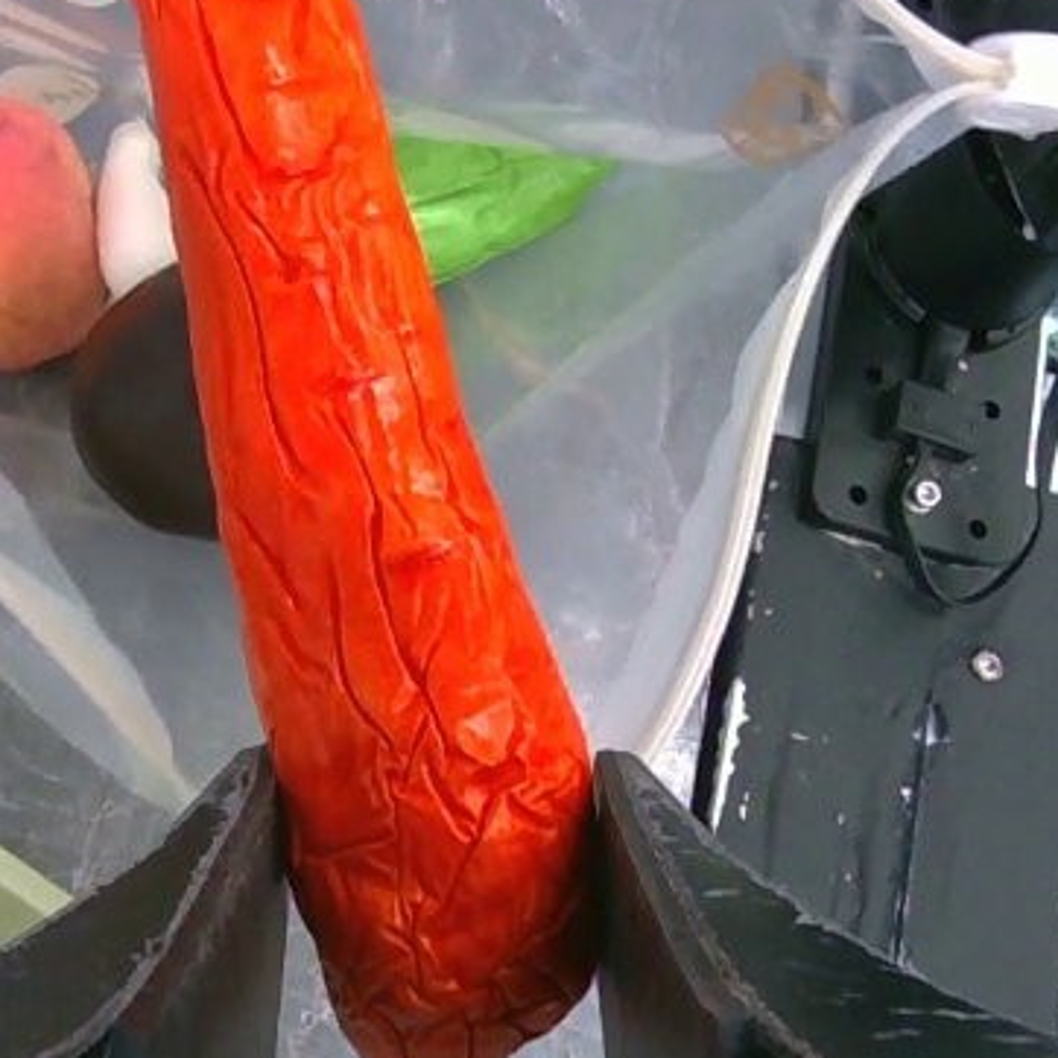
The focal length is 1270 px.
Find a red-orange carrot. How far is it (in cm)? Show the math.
Location: (428, 743)
Edge pixels: (220, 520), (481, 466)
Span in pixels = √((481 − 220)² + (520 − 466)²) = 267 px
True span ≈ 2.7 cm
Distance = focal length × true span / span in pixels = 1270 × 2.7 / 267 = 12.8 cm
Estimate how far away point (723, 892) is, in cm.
9.7
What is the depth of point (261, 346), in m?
0.12
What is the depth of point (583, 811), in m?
0.13
